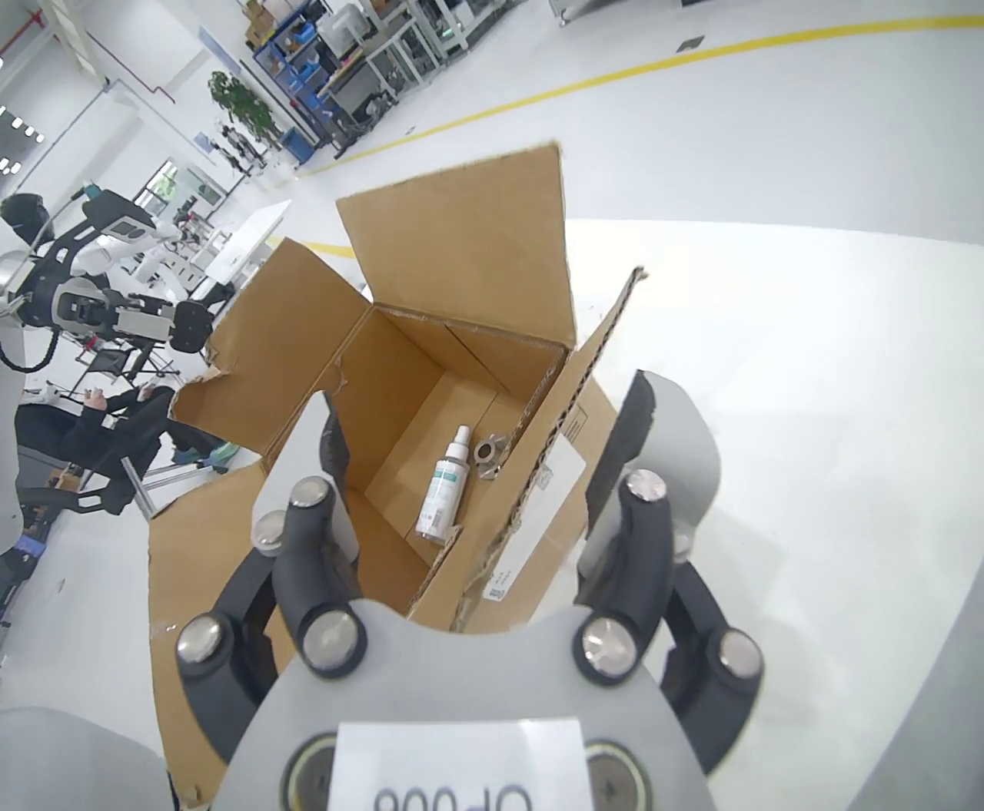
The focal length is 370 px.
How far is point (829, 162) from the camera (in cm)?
100.7
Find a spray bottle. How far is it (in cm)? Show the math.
Pixel: (443, 488)
Edges: (430, 539), (466, 426)
Span in the image = √((466 - 430)² + (539 - 426)²) = 119 px
Physical span ≈ 13.5 cm
Distance = focal length × physical span / span in the image = 370 × 13.5 / 119 = 42.0 cm
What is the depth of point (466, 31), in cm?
389.7
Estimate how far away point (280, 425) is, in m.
0.430
